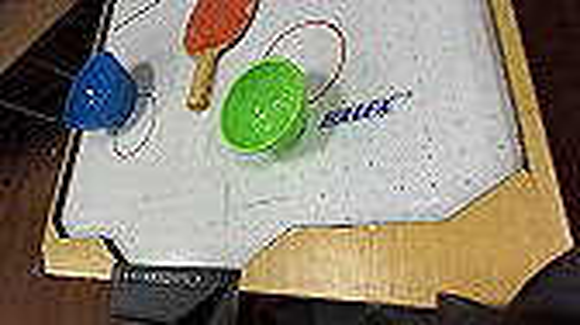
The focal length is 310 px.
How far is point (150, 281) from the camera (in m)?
0.392
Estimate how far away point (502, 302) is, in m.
0.204
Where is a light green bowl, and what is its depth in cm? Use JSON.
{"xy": [267, 105], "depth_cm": 38.5}
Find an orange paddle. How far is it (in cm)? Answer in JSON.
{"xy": [219, 32], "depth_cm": 49.9}
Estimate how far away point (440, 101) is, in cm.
28.2
